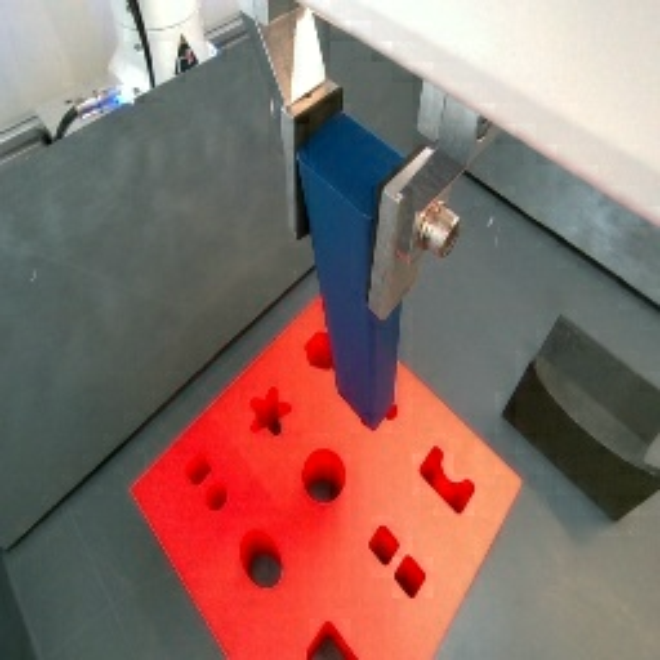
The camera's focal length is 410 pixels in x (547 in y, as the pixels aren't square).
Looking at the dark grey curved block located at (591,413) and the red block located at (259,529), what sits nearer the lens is the red block.
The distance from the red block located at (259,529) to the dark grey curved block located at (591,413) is 34.5cm.
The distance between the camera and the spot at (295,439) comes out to 34.6cm.
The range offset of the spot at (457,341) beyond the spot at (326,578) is 16.1cm.
